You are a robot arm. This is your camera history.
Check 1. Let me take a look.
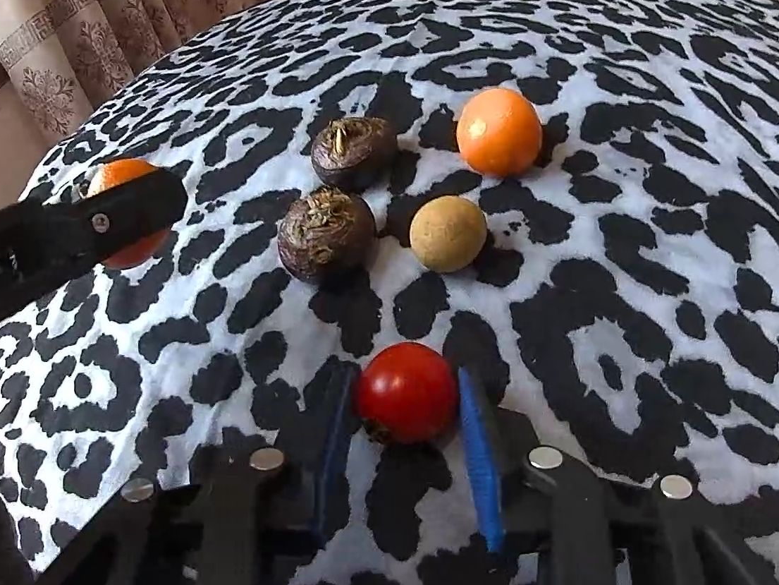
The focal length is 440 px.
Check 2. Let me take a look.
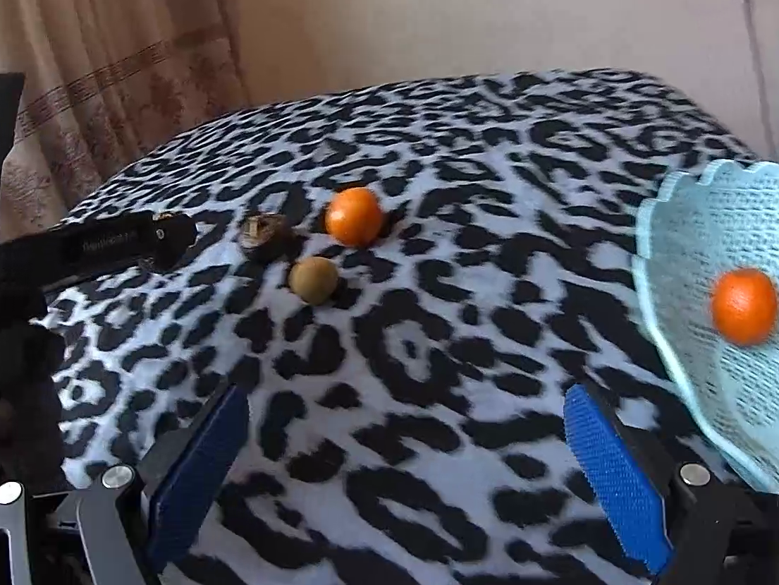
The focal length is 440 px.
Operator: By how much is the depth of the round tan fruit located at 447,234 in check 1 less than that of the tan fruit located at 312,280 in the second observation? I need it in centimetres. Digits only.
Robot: 9.5
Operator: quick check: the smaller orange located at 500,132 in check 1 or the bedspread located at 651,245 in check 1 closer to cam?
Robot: bedspread
